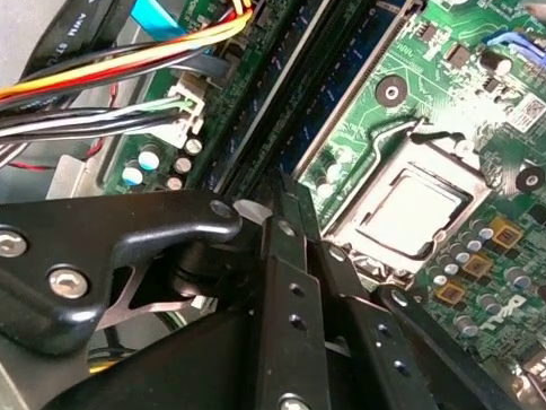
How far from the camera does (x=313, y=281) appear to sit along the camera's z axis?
0.104 meters

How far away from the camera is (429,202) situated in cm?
18.9

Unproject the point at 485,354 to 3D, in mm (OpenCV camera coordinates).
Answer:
(116, 81, 244)

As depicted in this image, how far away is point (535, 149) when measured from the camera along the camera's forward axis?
0.185 metres

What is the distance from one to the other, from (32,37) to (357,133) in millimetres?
131

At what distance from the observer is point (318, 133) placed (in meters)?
0.164

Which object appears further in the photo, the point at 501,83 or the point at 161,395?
the point at 501,83

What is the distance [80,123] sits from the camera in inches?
4.72

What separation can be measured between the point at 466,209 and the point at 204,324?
0.145 meters

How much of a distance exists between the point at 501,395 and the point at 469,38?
121mm

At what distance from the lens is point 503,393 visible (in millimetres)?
100

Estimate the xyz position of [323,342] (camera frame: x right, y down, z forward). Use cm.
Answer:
(0.9, 2.6, 8.4)

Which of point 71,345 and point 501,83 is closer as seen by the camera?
point 71,345

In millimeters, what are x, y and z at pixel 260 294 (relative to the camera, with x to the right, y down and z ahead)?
(-3, 19, 94)

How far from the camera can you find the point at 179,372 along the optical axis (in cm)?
7.1

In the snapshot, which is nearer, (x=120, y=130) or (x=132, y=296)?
(x=132, y=296)

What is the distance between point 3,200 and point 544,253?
0.819 ft

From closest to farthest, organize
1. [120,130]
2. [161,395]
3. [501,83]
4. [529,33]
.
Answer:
[161,395] < [120,130] < [529,33] < [501,83]

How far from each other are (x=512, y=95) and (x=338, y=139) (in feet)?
0.218

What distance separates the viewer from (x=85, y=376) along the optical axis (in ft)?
0.224

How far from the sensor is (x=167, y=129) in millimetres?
145

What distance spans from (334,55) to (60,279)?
0.118 metres

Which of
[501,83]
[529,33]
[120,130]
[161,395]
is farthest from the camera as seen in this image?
[501,83]
